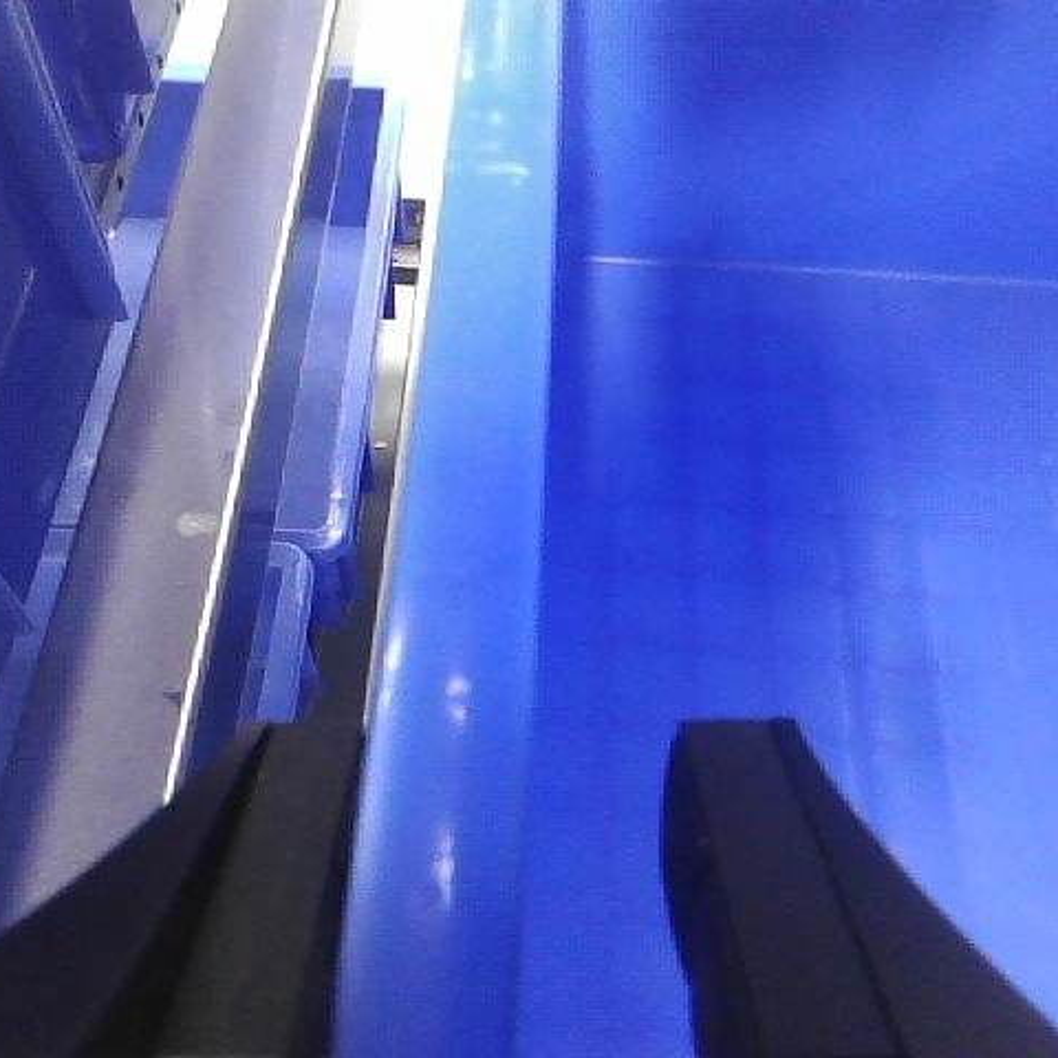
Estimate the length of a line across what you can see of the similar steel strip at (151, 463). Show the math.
Physical size ≈ 3.9 cm
Endpoints: (102, 449), (238, 488)
Apparent size = √((238 - 102)² + (488 - 449)²) = 141 px
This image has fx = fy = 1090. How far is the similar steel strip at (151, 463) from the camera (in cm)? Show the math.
Depth = focal length × physical size / apparent size = 1090 × 3.9 / 141 = 30.1 cm
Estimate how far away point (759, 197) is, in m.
0.315
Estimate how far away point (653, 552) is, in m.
0.296
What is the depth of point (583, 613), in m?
0.288
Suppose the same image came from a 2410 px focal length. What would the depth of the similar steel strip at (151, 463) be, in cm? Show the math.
Depth = focal length × physical size / apparent size = 2410 × 3.9 / 141 = 66.7 cm
